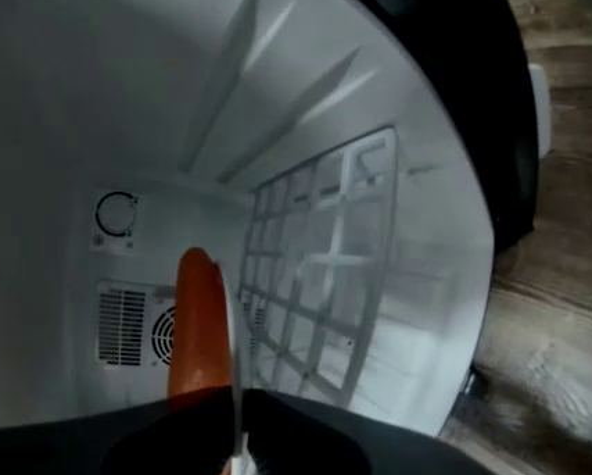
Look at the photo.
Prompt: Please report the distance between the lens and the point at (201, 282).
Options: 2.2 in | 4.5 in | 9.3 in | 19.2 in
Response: 4.5 in

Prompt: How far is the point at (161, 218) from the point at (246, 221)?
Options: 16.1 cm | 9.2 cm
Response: 9.2 cm

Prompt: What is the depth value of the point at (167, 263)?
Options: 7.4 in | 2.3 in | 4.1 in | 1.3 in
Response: 7.4 in

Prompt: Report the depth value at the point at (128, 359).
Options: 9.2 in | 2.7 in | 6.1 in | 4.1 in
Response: 6.1 in

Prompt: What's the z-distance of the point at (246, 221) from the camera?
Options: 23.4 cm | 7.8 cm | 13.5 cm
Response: 23.4 cm

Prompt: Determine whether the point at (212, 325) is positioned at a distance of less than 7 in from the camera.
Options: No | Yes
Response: Yes

